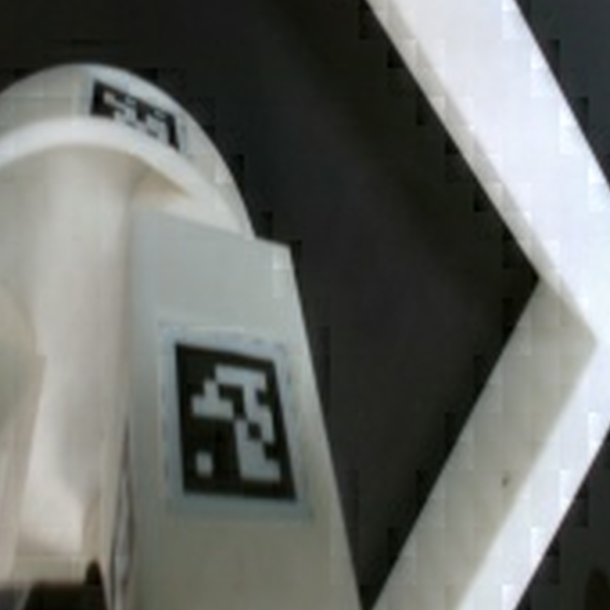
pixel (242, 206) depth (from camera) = 6 inches.
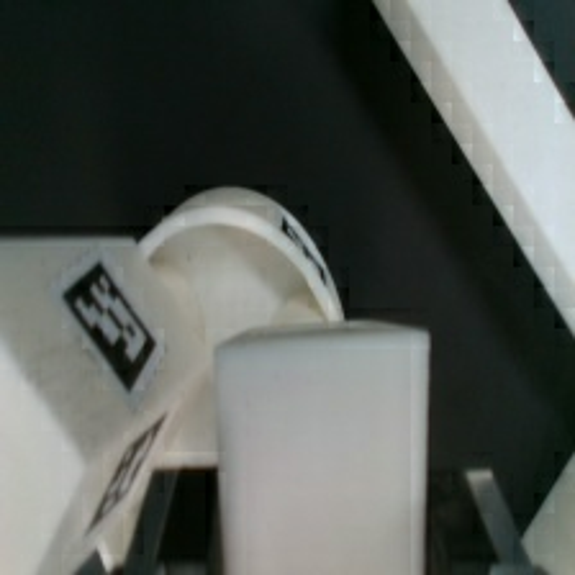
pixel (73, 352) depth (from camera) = 3 inches.
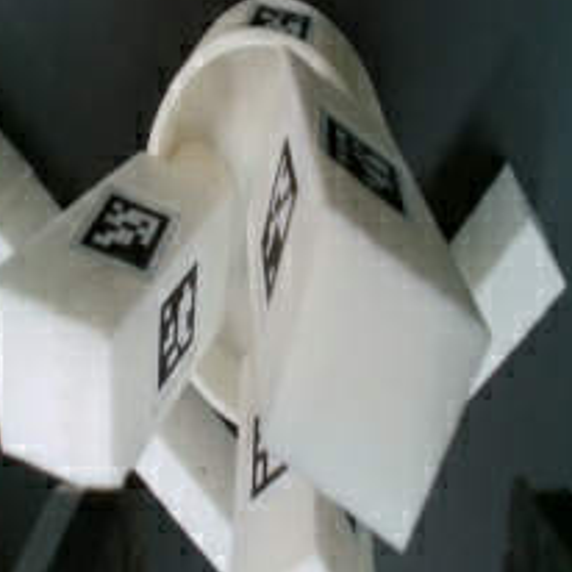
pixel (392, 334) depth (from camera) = 3 inches.
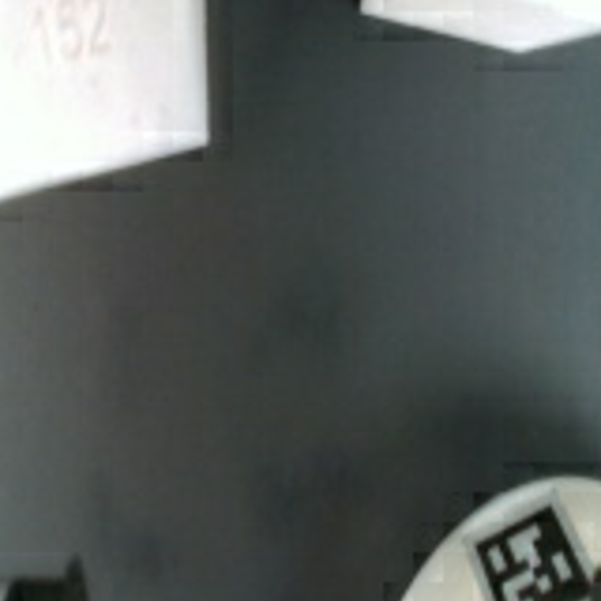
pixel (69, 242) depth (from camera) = 5 inches.
